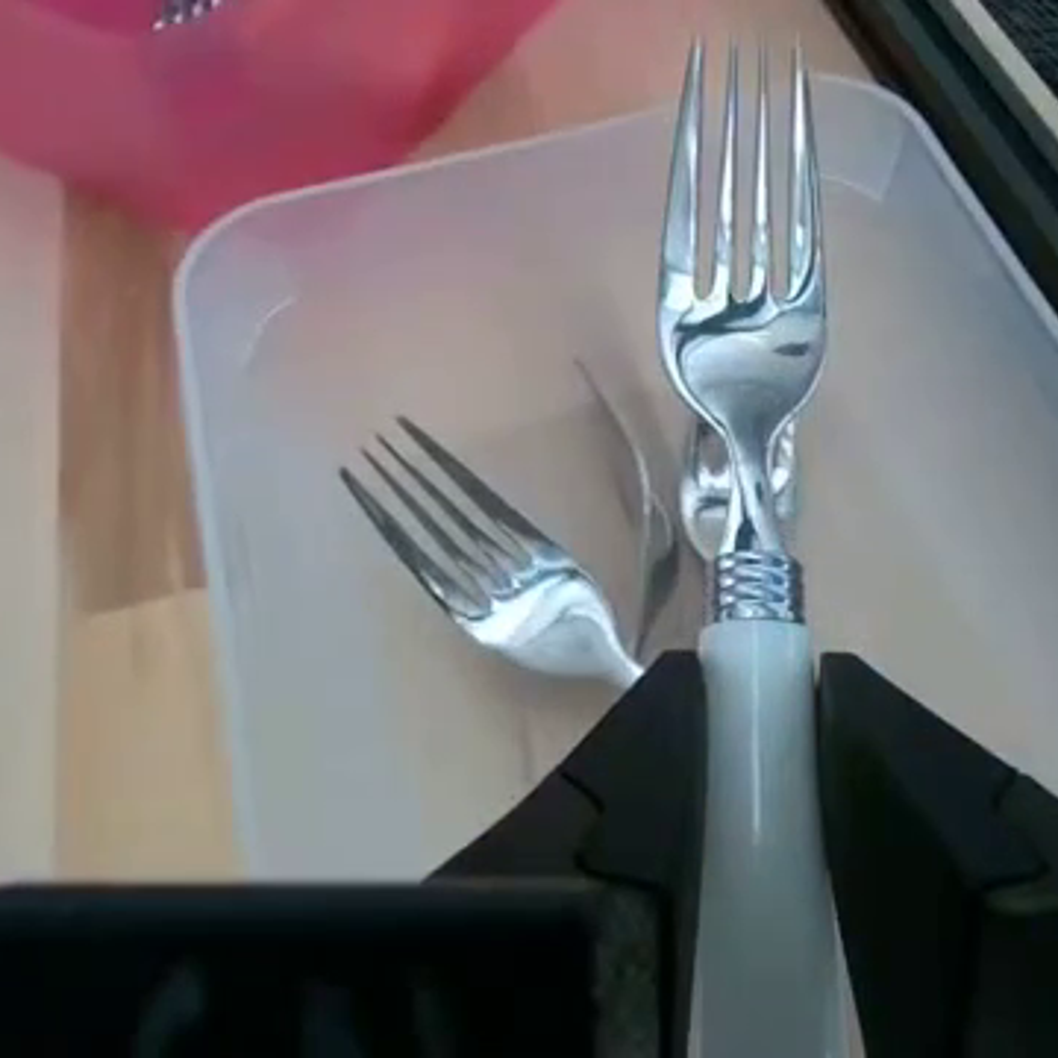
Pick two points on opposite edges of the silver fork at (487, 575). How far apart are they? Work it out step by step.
Actual size ≈ 2.1 cm
Edges: (451, 619), (531, 525)
Size in pixels = sqrt((531 - 451)^2 + (619 - 525)^2) = 123 px
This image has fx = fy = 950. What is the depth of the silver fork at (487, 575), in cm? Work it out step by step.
Depth = focal length * actual size / size in pixels = 950 * 2.1 / 123 = 16.2 cm
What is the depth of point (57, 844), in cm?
17.2
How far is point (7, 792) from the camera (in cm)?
17.8
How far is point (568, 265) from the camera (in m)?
0.232
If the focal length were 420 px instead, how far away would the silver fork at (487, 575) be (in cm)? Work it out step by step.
Depth = focal length * actual size / size in pixels = 420 * 2.1 / 123 = 7.2 cm
